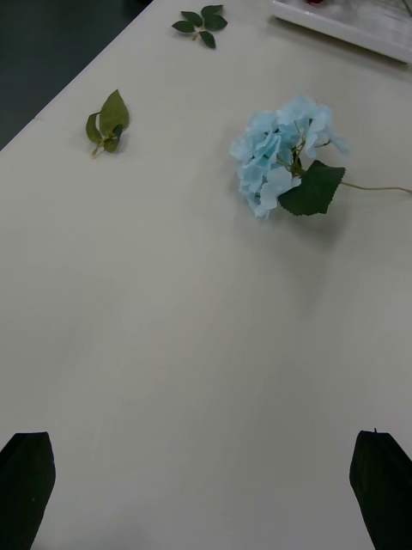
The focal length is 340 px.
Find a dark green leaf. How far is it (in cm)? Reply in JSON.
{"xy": [318, 187], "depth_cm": 40.3}
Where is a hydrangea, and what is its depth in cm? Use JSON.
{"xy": [268, 159], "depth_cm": 43.2}
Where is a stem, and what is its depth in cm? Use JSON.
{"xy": [354, 186], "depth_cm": 51.9}
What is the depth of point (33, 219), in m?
0.43
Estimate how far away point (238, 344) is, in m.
0.39
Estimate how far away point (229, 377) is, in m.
0.37
